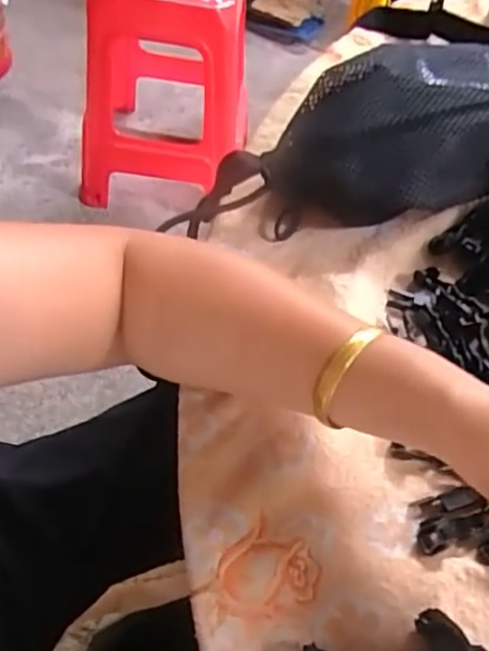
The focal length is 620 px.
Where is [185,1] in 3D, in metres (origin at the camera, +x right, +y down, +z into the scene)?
(-0.103, -0.564, 1.187)

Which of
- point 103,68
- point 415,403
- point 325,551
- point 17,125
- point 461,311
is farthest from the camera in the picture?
point 17,125

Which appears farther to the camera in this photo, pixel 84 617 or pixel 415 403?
pixel 84 617

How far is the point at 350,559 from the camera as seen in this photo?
1.016ft

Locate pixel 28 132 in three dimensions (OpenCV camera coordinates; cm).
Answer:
(-52.2, -45.5, 158.1)

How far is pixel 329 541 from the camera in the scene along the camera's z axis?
315mm

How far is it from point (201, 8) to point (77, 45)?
2.284 ft

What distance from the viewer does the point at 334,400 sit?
0.945ft

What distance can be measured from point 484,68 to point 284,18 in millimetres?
1682

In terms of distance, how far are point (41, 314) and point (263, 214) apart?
194mm

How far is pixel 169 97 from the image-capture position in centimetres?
169.2

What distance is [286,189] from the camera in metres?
0.435

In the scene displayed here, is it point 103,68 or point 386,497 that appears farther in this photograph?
point 103,68

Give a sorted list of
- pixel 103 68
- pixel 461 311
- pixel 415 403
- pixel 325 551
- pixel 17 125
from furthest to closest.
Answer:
pixel 17 125 → pixel 103 68 → pixel 461 311 → pixel 325 551 → pixel 415 403

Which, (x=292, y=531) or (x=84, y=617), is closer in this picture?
(x=292, y=531)

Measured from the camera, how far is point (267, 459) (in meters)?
0.337

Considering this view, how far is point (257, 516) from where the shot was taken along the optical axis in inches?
12.51

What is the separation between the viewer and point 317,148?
16.46 inches

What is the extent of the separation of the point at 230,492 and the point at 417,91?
292 millimetres

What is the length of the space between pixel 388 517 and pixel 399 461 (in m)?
0.034

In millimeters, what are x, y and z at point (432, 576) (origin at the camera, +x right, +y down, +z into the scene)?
(97, 131, 305)

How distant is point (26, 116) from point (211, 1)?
61.5 centimetres

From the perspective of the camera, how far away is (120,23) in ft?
3.955
